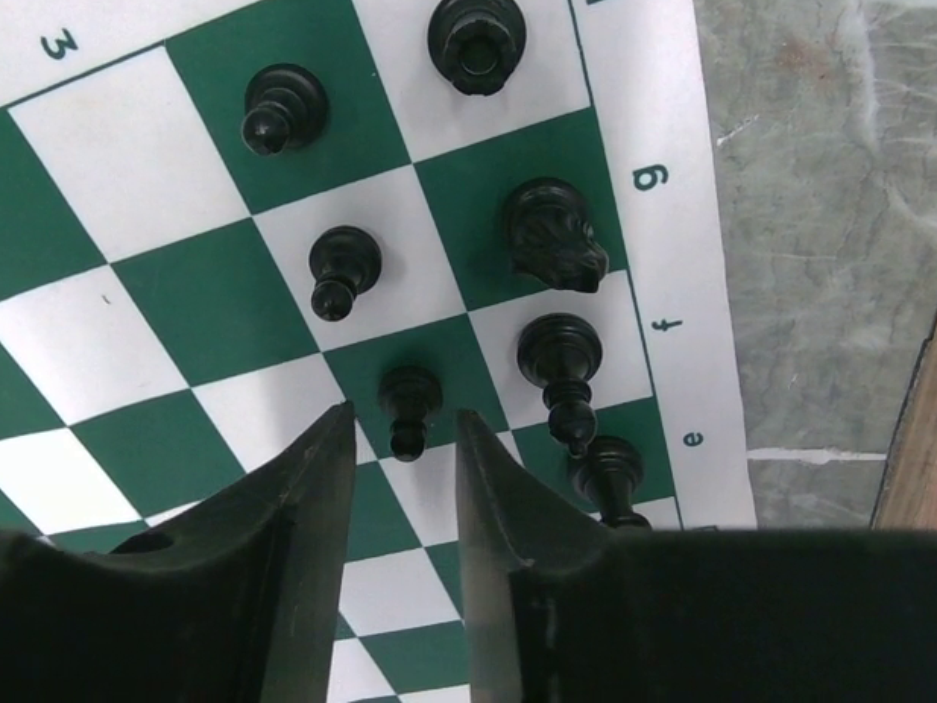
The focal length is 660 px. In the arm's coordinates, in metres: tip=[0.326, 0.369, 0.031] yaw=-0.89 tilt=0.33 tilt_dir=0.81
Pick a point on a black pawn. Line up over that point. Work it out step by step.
Black pawn: pixel (289, 110)
Going straight down, the gripper lands at: (406, 387)
Error right in the image ≈ -0.020 m
Error up in the image ≈ 0.066 m
Image right, in the arm's axes = (cos(yaw), sin(yaw)) = (cos(-0.89), sin(-0.89)) = (0.629, -0.777)
Image up, in the arm's axes = (-sin(yaw), cos(yaw)) = (0.777, 0.629)
Move = error right × image right + error up × image up = -0.020 × (0.629, -0.777) + 0.066 × (0.777, 0.629) = (0.039, 0.057) m
Target = tip + move = (0.326, 0.369) + (0.039, 0.057) = (0.365, 0.426) m
Length of the move = √(0.039² + 0.057²) = 0.069 m
Already lined up (within 0.02 m)? 0.069 ≥ 0.02, so no
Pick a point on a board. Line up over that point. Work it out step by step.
Board: pixel (55, 354)
Going straight down, the gripper lands at: (406, 387)
Error right in the image ≈ -0.089 m
Error up in the image ≈ 0.004 m
Image right, in the arm's axes = (cos(yaw), sin(yaw)) = (cos(-0.89), sin(-0.89)) = (0.629, -0.777)
Image up, in the arm's axes = (-sin(yaw), cos(yaw)) = (0.777, 0.629)
Move = error right × image right + error up × image up = -0.089 × (0.629, -0.777) + 0.004 × (0.777, 0.629) = (-0.053, 0.072) m
Target = tip + move = (0.326, 0.369) + (-0.053, 0.072) = (0.273, 0.441) m
Length of the move = √((-0.053)² + 0.072²) = 0.089 m
Already lined up (within 0.02 m)? 0.089 ≥ 0.02, so no
